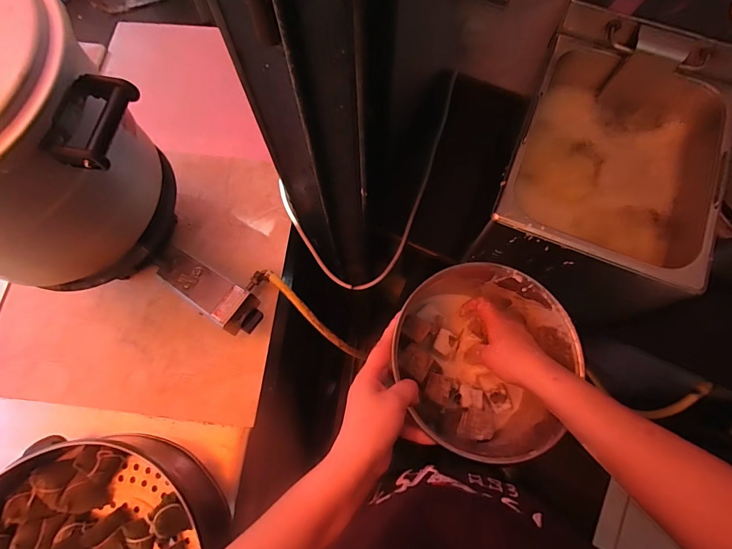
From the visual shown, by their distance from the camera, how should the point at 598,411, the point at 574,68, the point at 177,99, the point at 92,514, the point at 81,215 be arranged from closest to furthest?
the point at 598,411, the point at 81,215, the point at 574,68, the point at 92,514, the point at 177,99

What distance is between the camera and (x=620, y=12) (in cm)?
52.8

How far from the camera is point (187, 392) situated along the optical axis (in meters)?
0.799

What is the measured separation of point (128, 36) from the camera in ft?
3.468

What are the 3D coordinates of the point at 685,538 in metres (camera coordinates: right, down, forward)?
(0.239, 0.197, 0.293)

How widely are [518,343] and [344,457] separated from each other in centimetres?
22.7

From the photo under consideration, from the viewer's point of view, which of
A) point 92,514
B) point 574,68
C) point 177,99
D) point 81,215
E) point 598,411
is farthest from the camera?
point 177,99

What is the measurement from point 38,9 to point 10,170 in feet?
0.605

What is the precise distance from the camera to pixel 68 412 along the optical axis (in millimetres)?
778

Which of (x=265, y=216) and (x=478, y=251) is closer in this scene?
(x=478, y=251)

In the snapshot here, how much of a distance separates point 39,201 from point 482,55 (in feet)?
2.459

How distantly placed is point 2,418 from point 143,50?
94.9 cm

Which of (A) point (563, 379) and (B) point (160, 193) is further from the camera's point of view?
(B) point (160, 193)

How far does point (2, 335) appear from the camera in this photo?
0.848 metres

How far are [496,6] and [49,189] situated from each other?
0.736 m

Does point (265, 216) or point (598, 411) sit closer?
point (598, 411)

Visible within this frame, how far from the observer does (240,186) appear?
3.090ft

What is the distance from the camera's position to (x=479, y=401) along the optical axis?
0.501 m

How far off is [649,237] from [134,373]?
3.110ft

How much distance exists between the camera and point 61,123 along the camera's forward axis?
46.2cm

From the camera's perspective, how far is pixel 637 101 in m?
0.633

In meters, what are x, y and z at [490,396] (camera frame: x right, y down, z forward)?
(0.160, 0.158, 0.505)

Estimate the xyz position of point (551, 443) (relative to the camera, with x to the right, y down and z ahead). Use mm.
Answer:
(194, 177, 410)
